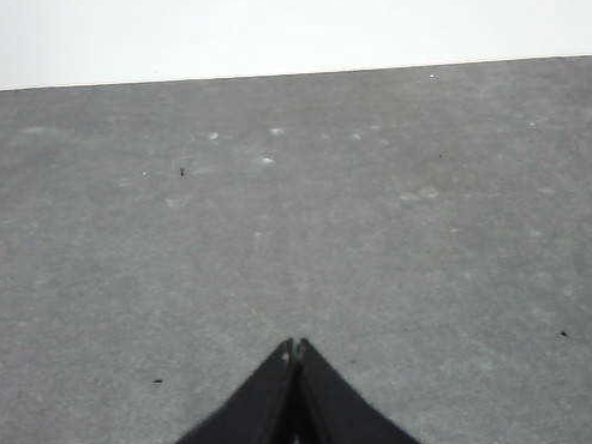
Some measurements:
**Verify: pixel column 456, row 220 has smaller depth from the camera than pixel column 168, row 375.
Options: Yes | No**
No

**So how far away from us is pixel column 376, row 161 in this picture?
Options: 50.4cm | 83.0cm**
50.4cm

**From the camera's point of view, is pixel column 133, row 263 more than 67cm away?
Options: No | Yes**
No

